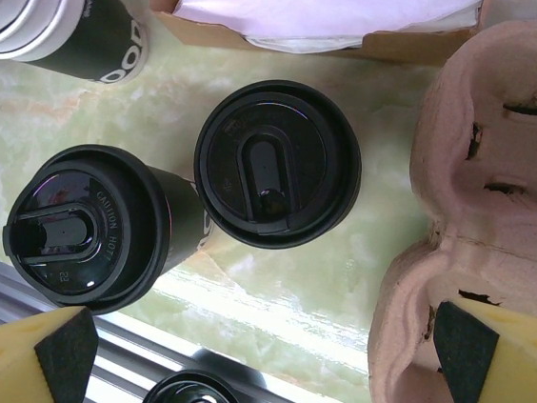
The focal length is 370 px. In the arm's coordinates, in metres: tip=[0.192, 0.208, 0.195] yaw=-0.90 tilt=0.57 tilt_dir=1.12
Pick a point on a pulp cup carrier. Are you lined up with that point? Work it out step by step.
Pulp cup carrier: at (484, 184)
Going straight down, the gripper lands at: (331, 241)
Error right in the picture ≈ 0.090 m
Error up in the picture ≈ 0.036 m
Picture right, in the arm's axes = (cos(yaw), sin(yaw)) = (cos(-0.90), sin(-0.90)) = (0.622, -0.783)
Picture up, in the arm's axes = (-sin(yaw), cos(yaw)) = (0.783, 0.622)
Move = error right * picture right + error up * picture up = 0.090 * (0.622, -0.783) + 0.036 * (0.783, 0.622) = (0.084, -0.048) m
Target = tip + move = (0.192, 0.208) + (0.084, -0.048) = (0.276, 0.160) m
Distance to move = sqrt(0.084^2 + (-0.048)^2) = 0.097 m
Lined up (within 0.02 m)? 0.097 >= 0.02, so no
